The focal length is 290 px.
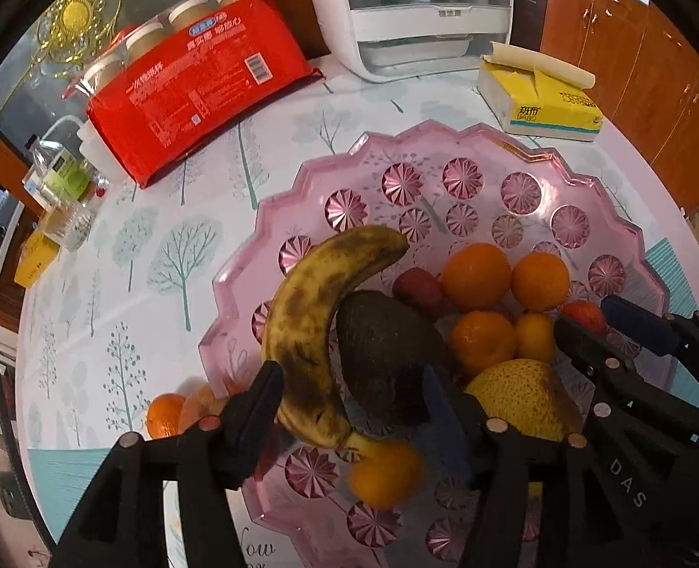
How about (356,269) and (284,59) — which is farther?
(284,59)

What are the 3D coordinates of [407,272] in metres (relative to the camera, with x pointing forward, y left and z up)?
(0.172, -0.035, 0.007)

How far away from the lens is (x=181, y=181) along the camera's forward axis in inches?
11.96

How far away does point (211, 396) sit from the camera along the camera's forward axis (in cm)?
14.2

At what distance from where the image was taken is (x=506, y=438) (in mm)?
64

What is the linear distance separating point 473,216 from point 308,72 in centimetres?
31.2

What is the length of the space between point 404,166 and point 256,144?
0.207m

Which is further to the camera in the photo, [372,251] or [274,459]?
[372,251]

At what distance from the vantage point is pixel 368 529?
103 millimetres

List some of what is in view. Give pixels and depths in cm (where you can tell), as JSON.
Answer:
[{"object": "apple", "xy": [200, 406], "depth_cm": 13.6}, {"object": "yellow pear", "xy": [522, 399], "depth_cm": 9.7}, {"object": "spotted banana", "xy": [314, 314], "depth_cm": 14.0}, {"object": "pink glass fruit plate", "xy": [446, 148]}, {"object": "orange", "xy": [384, 475], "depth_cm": 11.6}, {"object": "dark avocado", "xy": [384, 352], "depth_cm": 13.5}]

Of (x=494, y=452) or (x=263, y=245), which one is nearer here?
(x=494, y=452)

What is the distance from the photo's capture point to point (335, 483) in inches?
4.83

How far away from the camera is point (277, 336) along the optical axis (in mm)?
132

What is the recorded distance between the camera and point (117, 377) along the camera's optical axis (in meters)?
0.213

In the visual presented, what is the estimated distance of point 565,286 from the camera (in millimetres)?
139

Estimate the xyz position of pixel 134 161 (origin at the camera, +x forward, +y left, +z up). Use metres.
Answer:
(0.274, 0.276, 0.161)

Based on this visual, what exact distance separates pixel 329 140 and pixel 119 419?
14.11 inches

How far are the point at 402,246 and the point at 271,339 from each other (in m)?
0.095
